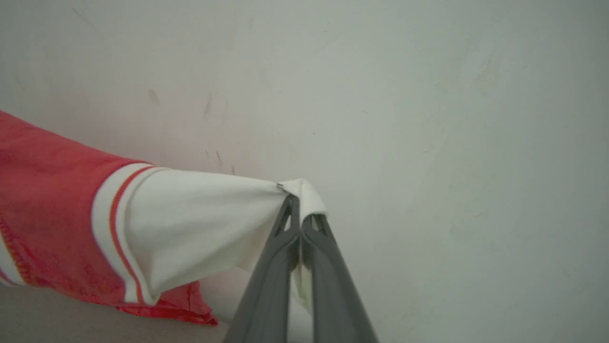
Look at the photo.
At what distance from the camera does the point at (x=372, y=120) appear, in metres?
0.242 metres
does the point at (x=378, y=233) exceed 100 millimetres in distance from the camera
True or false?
true
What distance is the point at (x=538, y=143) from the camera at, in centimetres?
22.6 centimetres
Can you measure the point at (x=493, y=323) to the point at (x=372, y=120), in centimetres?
35.8 centimetres
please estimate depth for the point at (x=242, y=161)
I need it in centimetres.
28.3 centimetres
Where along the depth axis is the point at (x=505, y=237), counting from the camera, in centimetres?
27.3 centimetres
